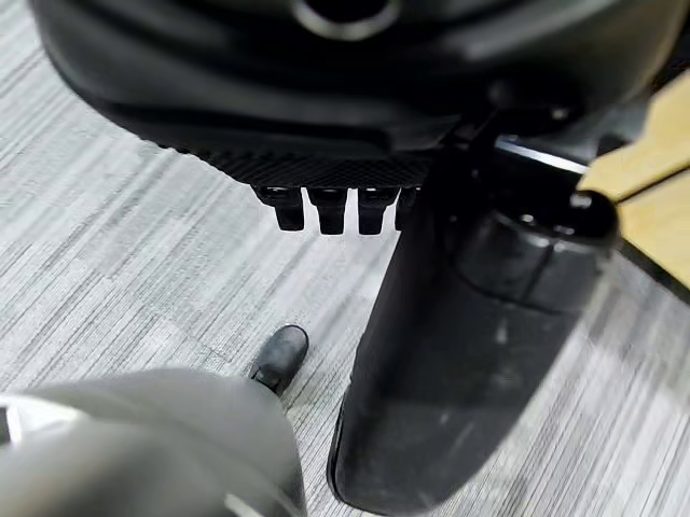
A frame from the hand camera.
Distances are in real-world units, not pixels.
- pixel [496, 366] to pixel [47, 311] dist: 74.1 centimeters
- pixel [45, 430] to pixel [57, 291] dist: 66.3 centimeters
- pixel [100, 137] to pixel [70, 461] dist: 74.8 centimeters
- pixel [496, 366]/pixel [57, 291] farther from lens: pixel [57, 291]
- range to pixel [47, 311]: 55.1 centimeters
